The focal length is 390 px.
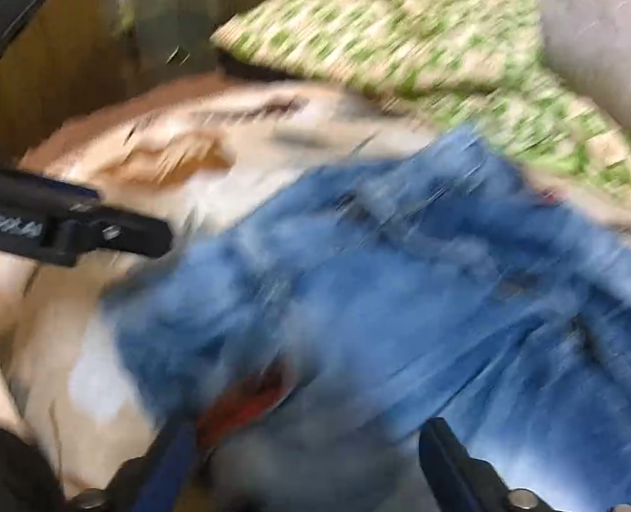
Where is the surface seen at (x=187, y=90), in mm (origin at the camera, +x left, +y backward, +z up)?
(189, -526, 258)

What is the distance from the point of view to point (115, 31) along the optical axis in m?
0.72

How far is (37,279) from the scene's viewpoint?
0.731 feet

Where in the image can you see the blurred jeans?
(421, 303)

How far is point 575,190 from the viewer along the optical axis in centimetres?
36.0

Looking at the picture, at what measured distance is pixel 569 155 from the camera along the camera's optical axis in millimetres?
409

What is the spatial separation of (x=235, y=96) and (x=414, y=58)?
0.25 meters

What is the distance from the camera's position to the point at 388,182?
10.38 inches

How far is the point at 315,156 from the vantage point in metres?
0.34

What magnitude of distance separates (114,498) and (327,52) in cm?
56.9

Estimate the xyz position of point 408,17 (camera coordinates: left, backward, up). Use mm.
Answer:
(-144, -506, 379)

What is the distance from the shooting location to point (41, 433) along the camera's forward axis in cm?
14.6

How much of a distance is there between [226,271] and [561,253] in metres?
0.19

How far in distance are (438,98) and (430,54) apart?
63mm

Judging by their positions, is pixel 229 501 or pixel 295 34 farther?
pixel 295 34

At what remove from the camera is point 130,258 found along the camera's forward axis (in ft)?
0.75

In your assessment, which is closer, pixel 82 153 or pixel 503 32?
pixel 82 153

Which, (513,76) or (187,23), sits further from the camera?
(187,23)
